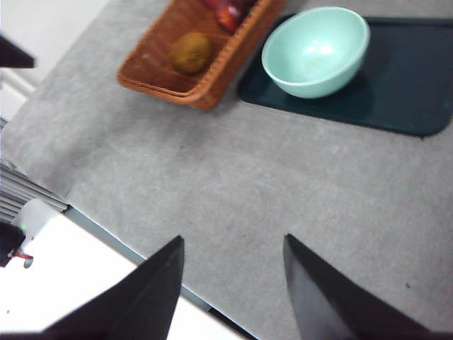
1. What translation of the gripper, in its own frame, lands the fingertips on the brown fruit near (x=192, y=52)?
Left by 6.0 centimetres, then up by 6.2 centimetres, then forward by 40.7 centimetres
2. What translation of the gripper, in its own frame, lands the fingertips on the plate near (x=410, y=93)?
Right by 19.7 centimetres, then up by 2.2 centimetres, then forward by 25.6 centimetres
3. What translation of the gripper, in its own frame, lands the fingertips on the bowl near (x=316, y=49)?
Right by 11.2 centimetres, then up by 6.6 centimetres, then forward by 34.9 centimetres
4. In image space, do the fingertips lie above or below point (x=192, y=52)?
Below
